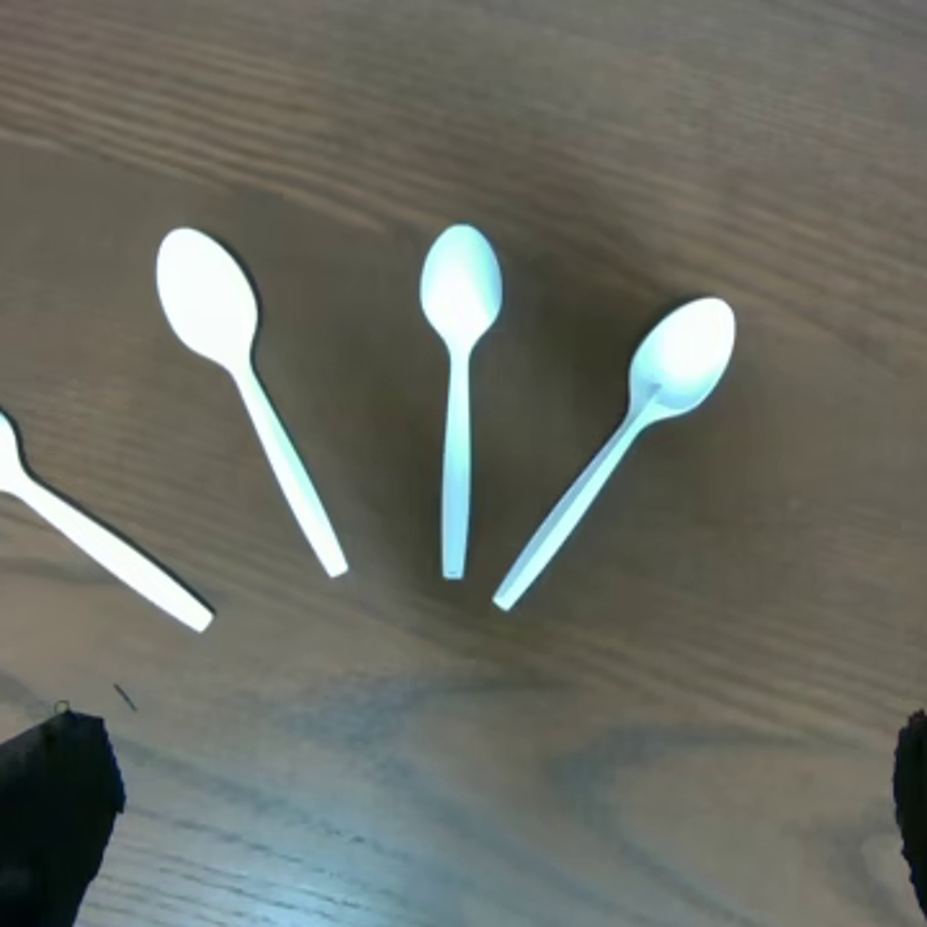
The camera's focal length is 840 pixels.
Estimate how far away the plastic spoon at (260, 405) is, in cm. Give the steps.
Actual size ~ 17.0 cm
Endpoints: (173, 230), (344, 573)
Size in pixels = sqrt((344 - 173)**2 + (573 - 230)**2) = 383 px
Depth = focal length * actual size / size in pixels = 840 * 17.0 / 383 = 37.3 cm
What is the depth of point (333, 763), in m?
0.326
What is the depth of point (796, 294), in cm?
40.0
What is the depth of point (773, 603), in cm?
35.7
